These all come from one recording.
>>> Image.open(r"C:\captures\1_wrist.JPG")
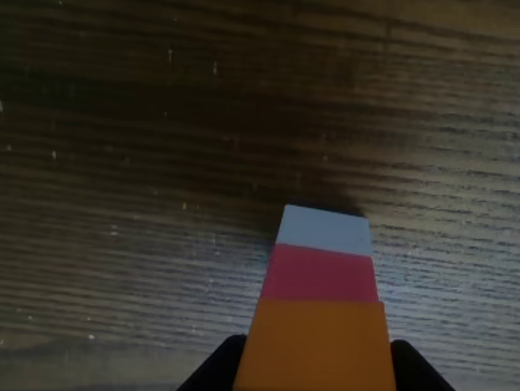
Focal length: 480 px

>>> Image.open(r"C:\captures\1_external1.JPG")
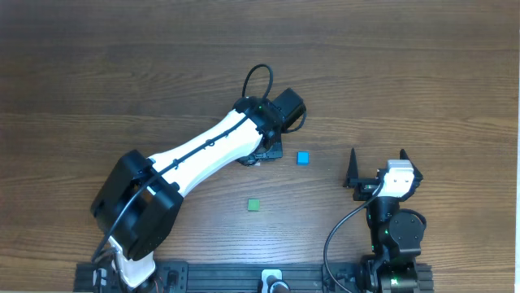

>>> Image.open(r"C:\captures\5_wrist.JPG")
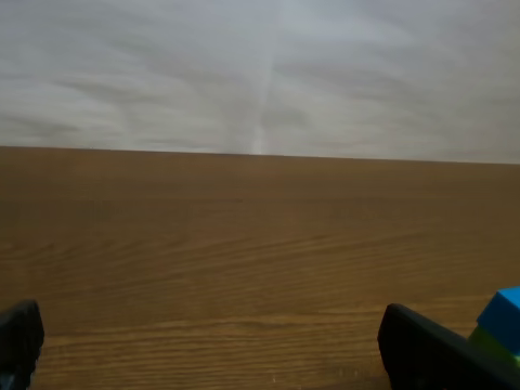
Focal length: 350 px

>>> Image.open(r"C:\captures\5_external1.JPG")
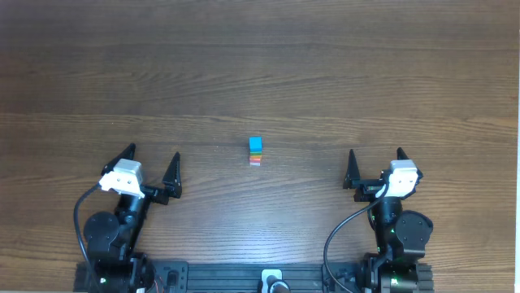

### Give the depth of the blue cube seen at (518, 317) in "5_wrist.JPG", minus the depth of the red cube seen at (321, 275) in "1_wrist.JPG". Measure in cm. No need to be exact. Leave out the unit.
10

